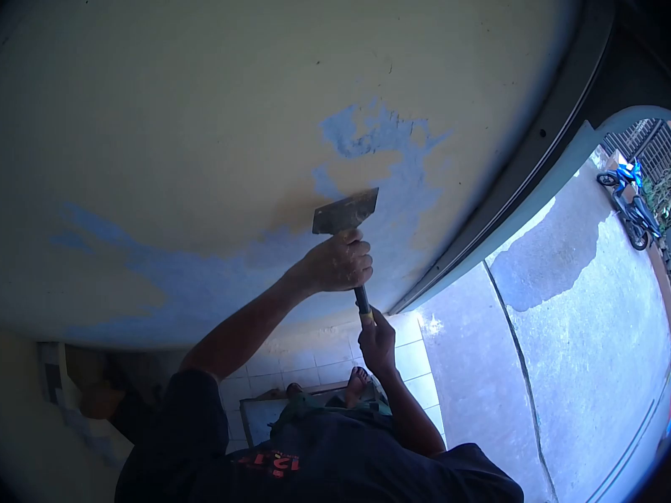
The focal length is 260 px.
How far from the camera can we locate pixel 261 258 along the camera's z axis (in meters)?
0.490

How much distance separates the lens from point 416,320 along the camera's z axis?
2127 mm

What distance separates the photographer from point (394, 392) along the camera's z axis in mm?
428

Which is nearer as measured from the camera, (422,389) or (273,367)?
(422,389)

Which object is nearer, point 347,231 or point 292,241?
point 347,231

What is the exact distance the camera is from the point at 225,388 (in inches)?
76.13

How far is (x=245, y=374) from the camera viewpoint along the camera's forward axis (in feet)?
6.677

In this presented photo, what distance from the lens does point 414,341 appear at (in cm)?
203.3

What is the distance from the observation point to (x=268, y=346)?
85.21 inches

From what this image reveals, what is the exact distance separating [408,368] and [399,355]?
0.147 metres

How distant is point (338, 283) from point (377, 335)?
13.9 centimetres

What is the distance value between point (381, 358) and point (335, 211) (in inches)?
10.72

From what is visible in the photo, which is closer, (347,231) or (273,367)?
(347,231)

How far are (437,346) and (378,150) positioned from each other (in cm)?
227.8

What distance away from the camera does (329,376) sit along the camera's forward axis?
2.027 meters

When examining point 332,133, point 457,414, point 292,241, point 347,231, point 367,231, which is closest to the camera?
point 332,133

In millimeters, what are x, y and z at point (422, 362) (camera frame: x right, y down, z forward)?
(756, 951, 1983)

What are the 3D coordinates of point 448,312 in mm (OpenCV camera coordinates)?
(1079, 589, 2254)

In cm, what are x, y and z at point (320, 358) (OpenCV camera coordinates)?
(-11.9, 93.0, 209.4)

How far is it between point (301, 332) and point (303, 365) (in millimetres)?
296

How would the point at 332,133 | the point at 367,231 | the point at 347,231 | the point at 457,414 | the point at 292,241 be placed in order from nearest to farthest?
the point at 332,133, the point at 347,231, the point at 292,241, the point at 367,231, the point at 457,414

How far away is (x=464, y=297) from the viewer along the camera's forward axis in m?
2.296

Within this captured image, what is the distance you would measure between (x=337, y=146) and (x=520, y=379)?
2.956m
